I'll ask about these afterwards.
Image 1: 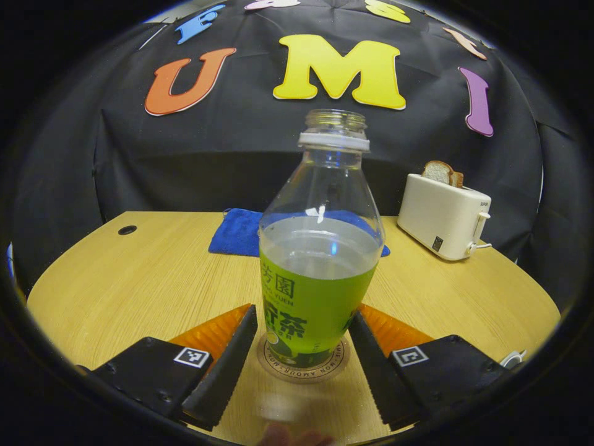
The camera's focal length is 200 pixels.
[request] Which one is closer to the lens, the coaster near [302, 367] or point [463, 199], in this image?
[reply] coaster near [302, 367]
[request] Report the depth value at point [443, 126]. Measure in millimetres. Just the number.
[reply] 362
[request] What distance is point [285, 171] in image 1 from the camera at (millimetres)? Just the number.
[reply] 449
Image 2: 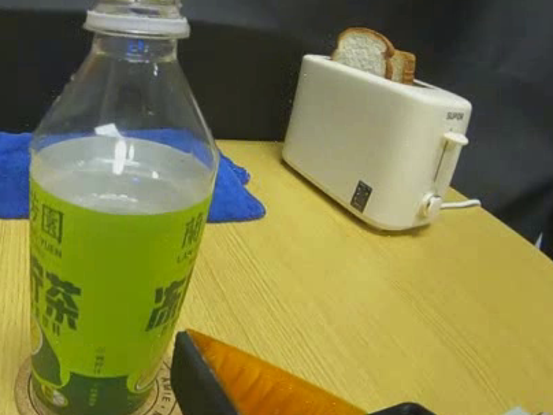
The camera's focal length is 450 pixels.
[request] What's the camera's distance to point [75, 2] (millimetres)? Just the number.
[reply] 393
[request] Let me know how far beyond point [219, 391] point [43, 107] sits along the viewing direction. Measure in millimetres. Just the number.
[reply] 323
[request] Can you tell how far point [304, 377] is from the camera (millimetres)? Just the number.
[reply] 242
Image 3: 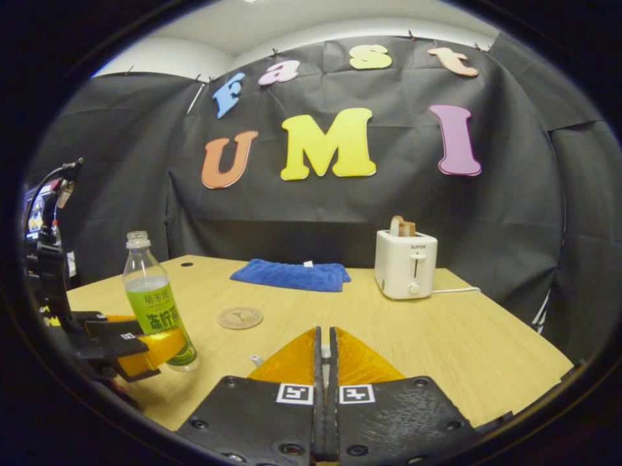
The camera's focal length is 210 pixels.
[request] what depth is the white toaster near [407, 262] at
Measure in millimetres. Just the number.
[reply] 407
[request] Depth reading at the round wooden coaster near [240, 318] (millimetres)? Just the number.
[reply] 344
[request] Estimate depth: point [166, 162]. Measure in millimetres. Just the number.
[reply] 931
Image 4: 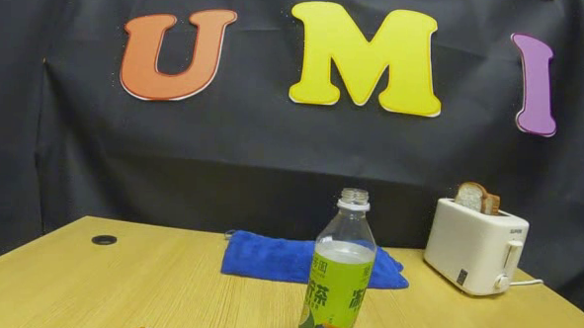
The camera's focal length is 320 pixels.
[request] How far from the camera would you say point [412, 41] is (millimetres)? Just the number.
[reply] 645
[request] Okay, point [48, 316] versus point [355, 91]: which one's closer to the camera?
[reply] point [48, 316]
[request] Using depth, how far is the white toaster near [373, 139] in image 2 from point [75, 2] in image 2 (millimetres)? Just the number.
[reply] 352
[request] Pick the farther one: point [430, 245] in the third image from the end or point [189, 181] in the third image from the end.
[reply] point [430, 245] in the third image from the end
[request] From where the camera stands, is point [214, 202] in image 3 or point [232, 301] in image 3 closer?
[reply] point [232, 301] in image 3
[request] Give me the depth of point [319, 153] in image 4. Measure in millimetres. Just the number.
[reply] 656
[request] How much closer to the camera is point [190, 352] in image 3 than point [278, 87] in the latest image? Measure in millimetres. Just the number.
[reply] 489
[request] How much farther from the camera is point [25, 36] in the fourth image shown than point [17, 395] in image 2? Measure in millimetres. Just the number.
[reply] 391
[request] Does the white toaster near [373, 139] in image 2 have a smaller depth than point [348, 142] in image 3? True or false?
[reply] true
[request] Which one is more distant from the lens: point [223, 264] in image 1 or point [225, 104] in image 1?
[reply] point [225, 104] in image 1
